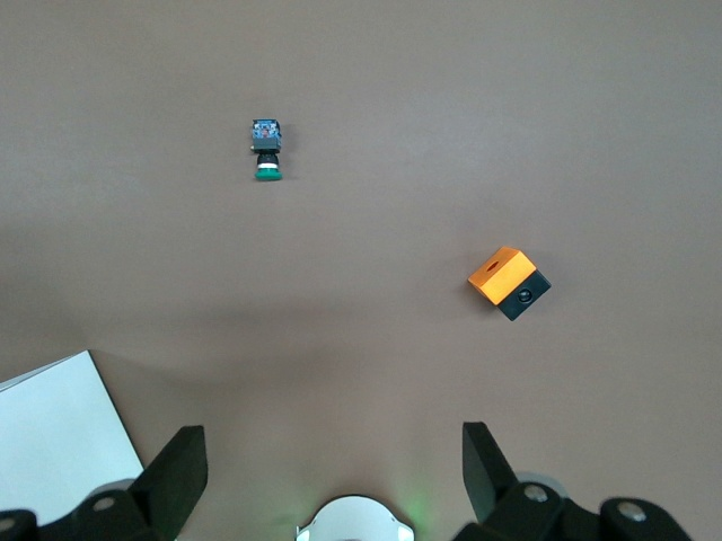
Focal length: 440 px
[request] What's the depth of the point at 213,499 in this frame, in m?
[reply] 0.703 m
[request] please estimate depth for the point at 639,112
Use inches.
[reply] 24.1 in
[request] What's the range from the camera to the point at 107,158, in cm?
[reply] 62.7 cm
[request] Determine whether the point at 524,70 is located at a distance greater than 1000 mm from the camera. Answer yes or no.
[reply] No
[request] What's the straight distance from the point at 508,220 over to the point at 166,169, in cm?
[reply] 50.2 cm
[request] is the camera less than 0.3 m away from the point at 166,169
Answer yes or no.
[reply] No
